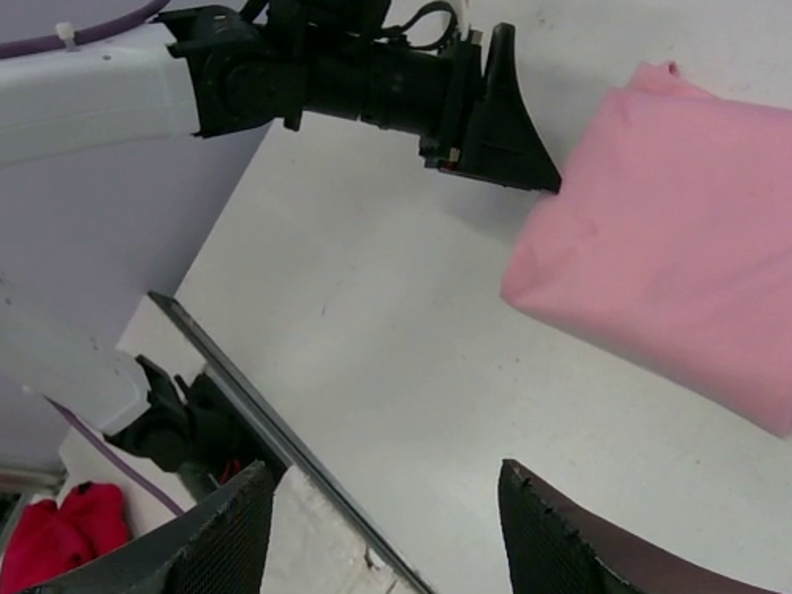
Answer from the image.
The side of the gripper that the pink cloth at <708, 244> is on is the right.
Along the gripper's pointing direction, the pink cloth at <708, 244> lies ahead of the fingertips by 24.7 cm.
